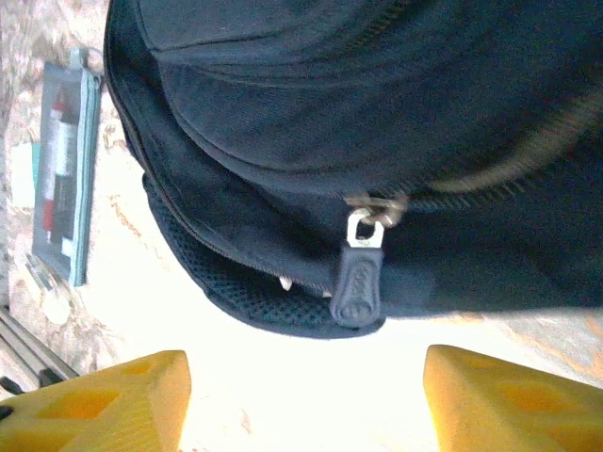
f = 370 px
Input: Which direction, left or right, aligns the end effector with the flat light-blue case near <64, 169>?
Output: left
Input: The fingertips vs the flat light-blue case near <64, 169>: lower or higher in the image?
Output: lower
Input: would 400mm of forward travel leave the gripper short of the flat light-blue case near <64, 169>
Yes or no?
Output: no
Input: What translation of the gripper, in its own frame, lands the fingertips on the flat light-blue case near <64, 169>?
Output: 252mm to the left / 39mm down / 306mm forward
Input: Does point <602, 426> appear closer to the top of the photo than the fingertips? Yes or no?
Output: no
